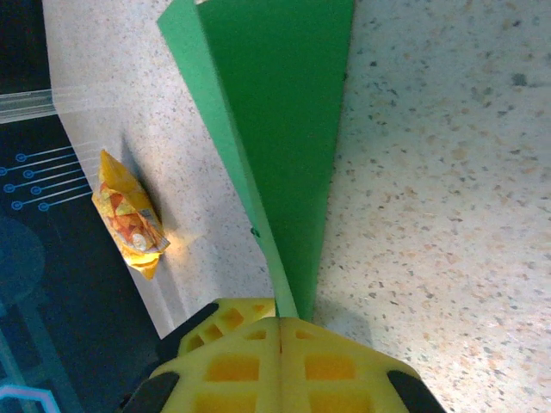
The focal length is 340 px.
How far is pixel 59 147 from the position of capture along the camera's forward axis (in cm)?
69.8

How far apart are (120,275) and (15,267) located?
181 mm

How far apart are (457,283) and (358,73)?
0.297 ft

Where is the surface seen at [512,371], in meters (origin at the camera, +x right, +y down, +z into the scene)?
(0.089, 0.061, 0.125)

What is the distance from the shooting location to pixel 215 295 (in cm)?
34.2

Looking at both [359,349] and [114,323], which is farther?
[114,323]

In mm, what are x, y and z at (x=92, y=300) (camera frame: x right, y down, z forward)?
(-367, 181, 666)

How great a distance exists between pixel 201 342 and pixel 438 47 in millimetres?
169

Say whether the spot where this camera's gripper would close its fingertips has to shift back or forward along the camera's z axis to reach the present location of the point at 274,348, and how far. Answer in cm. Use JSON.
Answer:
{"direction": "back", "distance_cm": 2.1}

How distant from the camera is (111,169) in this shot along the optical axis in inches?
14.29

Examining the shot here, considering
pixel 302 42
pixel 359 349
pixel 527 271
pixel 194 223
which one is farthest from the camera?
pixel 194 223

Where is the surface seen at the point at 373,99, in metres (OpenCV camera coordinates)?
(0.038, -0.043, 0.131)

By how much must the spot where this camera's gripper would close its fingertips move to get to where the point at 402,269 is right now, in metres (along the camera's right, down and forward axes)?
(0.054, -0.008, 0.056)

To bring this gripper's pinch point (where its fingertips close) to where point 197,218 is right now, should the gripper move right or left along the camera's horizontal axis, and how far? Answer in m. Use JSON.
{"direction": "left", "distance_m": 0.074}

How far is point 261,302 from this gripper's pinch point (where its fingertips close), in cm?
9.2

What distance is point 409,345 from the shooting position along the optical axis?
0.528 feet

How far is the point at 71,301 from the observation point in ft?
2.13

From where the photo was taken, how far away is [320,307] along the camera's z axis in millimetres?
207

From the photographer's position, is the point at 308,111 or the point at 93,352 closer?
the point at 308,111

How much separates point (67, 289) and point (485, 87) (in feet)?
2.46

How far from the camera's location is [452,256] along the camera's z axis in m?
0.13

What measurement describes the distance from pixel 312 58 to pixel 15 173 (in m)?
0.74

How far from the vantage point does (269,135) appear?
0.16 m

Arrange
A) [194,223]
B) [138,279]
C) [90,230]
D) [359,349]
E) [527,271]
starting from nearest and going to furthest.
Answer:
[359,349], [527,271], [194,223], [138,279], [90,230]

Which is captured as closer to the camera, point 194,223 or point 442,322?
point 442,322

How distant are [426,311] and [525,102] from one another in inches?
3.59

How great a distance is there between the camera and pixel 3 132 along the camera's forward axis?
65.7cm
